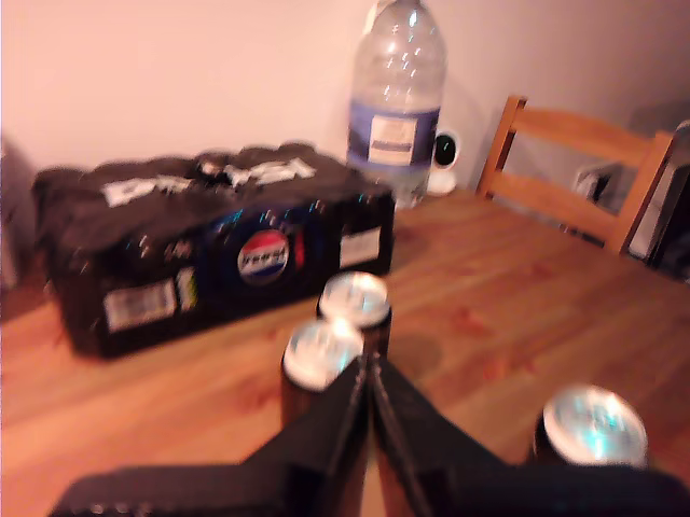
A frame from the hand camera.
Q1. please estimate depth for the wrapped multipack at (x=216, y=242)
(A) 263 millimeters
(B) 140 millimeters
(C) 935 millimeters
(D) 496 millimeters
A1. D

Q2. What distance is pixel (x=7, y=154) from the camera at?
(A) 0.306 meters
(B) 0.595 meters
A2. B

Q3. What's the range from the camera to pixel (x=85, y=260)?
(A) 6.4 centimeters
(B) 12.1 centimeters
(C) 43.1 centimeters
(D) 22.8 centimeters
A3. C

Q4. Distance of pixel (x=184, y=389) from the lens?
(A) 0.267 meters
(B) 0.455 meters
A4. B

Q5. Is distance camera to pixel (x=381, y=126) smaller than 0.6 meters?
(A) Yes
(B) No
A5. B

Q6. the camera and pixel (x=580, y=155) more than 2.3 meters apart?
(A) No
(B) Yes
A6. A

